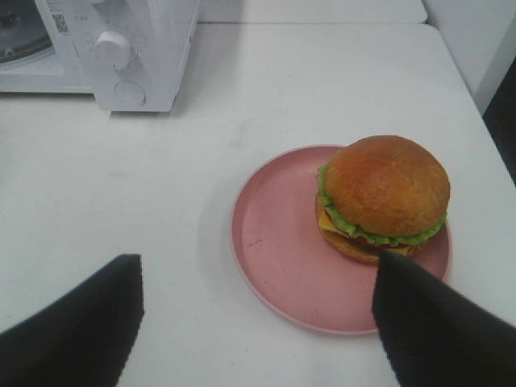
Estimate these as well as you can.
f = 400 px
the burger at x=383, y=197 left-right relation to gripper: right
sideways offset of the round pink plate at x=282, y=243 from fingertips: right by 3.0cm
end effector approach distance the round pink plate at x=282, y=243: 25.1cm
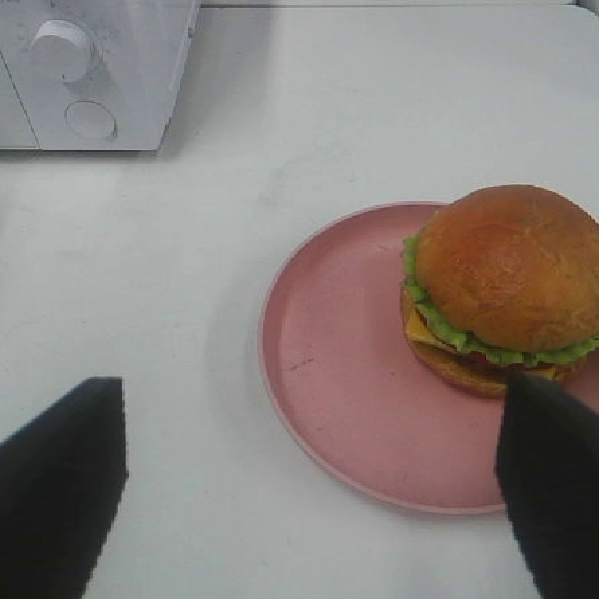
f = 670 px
the burger at x=515, y=282 left-right relation to gripper: right
sideways offset of the round pink plate at x=339, y=372 from fingertips: right by 2.1cm
end effector approach distance the round pink plate at x=339, y=372: 24.6cm
